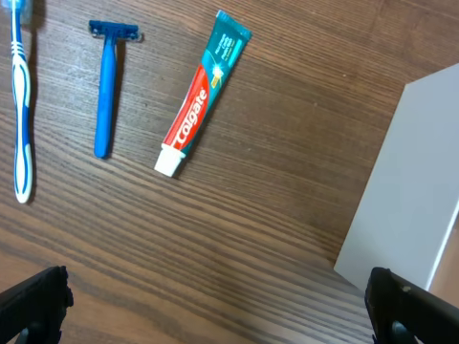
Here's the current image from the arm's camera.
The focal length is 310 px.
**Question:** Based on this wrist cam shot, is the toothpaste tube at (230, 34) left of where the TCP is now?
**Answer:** no

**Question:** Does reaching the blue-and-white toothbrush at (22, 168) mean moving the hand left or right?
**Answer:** left

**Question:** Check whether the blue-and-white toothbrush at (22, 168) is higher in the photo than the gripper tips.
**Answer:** yes

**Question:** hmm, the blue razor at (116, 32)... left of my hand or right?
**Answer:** left

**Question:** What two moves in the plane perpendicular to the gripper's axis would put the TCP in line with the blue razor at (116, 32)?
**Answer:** left by 8.5 cm and up by 6.5 cm

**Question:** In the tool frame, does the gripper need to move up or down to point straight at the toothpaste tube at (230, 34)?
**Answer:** up

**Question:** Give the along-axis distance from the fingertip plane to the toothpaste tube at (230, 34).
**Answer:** 21.5 cm

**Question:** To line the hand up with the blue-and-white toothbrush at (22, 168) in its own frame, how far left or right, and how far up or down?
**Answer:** left by 16.2 cm and down by 3.7 cm

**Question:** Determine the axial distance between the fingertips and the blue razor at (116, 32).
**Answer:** 20.8 cm

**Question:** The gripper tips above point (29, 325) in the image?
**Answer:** yes

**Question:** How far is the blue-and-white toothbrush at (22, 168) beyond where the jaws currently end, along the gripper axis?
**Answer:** 15.9 cm

